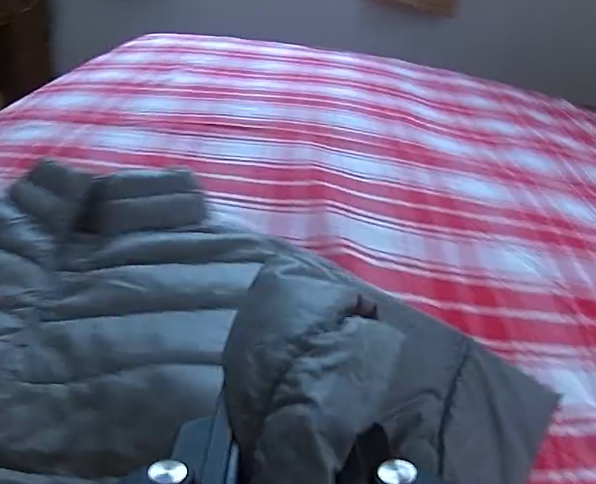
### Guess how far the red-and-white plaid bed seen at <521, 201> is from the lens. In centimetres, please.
61.7 cm

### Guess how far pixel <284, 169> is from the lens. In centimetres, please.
59.8 cm

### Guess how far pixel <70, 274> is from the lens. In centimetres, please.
36.6 cm

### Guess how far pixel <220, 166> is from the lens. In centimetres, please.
59.0 cm

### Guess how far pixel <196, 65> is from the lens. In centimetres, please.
98.7 cm

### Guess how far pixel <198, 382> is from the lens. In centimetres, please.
26.8 cm

